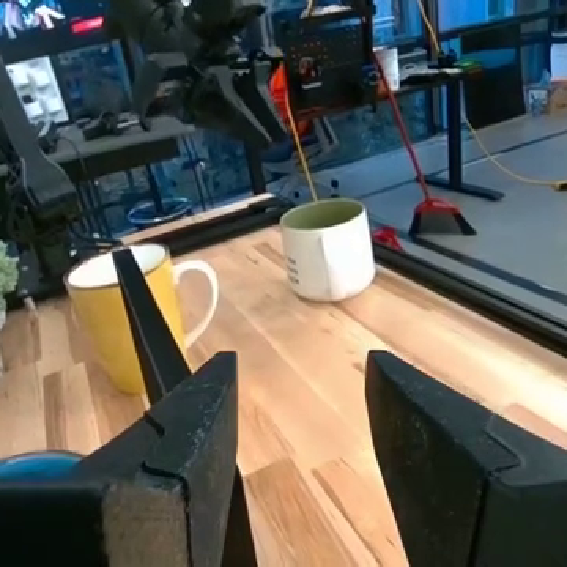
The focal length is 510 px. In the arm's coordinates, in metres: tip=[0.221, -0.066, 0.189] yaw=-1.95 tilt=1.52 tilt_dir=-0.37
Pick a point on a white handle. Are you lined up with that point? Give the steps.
White handle: at (188, 266)
Where the gripper would land if lowered vertically: below the picture
Gap right in the picture ≈ -0.096 m
Gap up in the picture ≈ 0.340 m
Picture right, in the arm's axes = (cos(yaw), sin(yaw)) = (cos(-1.95), sin(-1.95)) = (-0.370, -0.929)
Picture up, in the arm's axes = (-sin(yaw), cos(yaw)) = (0.929, -0.370)
Move = gap right × picture right + gap up × picture up = -0.096 × (-0.370, -0.929) + 0.340 × (0.929, -0.370) = (0.351, -0.037) m
Goal = tip + move = (0.221, -0.066) + (0.351, -0.037) = (0.572, -0.103) m
Length of the move = √(0.351² + (-0.037)²) = 0.353 m
Lined up (within 0.02 m)? 0.353 ≥ 0.02, so no
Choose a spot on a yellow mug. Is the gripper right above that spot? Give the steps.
Yellow mug: at (93, 284)
Where the gripper would land if lowered vertically: below the picture
Gap right in the picture ≈ -0.177 m
Gap up in the picture ≈ 0.321 m
Picture right, in the arm's axes = (cos(yaw), sin(yaw)) = (cos(-1.95), sin(-1.95)) = (-0.370, -0.929)
Picture up, in the arm's axes = (-sin(yaw), cos(yaw)) = (0.929, -0.370)
Move = gap right × picture right + gap up × picture up = -0.177 × (-0.370, -0.929) + 0.321 × (0.929, -0.370) = (0.364, 0.046) m
Goal = tip + move = (0.221, -0.066) + (0.364, 0.046) = (0.585, -0.020) m
Length of the move = √(0.364² + 0.046²) = 0.367 m
Lined up (within 0.02 m)? 0.367 ≥ 0.02, so no
